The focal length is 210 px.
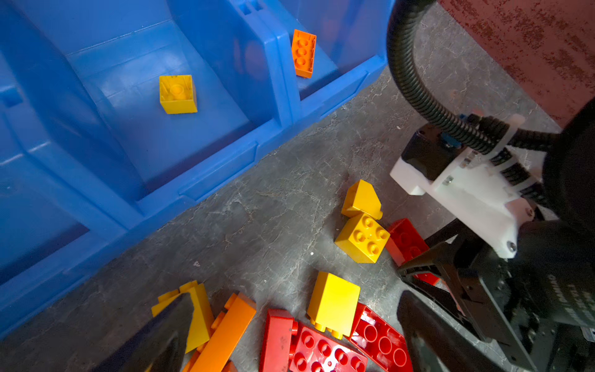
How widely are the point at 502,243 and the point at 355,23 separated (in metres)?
0.248

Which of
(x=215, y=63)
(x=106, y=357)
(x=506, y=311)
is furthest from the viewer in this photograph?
(x=215, y=63)

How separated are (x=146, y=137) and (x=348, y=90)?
0.744ft

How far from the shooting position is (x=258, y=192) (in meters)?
0.230

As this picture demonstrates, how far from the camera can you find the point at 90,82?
0.749 ft

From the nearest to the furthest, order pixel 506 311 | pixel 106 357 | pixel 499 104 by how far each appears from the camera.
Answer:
pixel 506 311
pixel 106 357
pixel 499 104

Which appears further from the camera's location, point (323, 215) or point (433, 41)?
point (433, 41)

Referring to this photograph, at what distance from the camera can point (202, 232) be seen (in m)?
0.208

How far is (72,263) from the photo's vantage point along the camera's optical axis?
138 millimetres

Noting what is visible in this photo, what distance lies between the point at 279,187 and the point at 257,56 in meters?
0.121

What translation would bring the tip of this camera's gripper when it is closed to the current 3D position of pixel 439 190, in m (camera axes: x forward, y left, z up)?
(0.051, -0.101, 0.047)

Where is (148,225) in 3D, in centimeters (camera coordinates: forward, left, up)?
(16.7, 11.7, -3.1)

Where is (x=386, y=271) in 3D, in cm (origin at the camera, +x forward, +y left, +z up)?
(23.0, -10.1, -9.0)

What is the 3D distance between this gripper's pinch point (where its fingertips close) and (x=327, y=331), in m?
0.124

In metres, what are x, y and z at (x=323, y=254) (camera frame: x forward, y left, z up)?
(0.223, -0.030, -0.070)

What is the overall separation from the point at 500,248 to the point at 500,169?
49mm

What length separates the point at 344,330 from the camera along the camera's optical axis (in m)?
0.175

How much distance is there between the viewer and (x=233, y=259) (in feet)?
0.675

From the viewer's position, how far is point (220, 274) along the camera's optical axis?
0.200 metres

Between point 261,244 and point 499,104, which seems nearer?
point 261,244

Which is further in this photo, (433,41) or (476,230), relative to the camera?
(433,41)

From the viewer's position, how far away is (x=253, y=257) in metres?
0.210

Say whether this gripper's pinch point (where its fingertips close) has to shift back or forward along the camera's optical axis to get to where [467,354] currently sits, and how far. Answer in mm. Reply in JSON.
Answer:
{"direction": "back", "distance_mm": 33}

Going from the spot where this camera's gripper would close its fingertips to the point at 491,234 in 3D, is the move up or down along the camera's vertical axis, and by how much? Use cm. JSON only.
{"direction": "up", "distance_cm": 2.1}

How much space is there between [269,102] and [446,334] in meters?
0.180

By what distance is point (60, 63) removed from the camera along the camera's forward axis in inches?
7.91

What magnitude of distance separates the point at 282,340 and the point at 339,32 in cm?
32.2
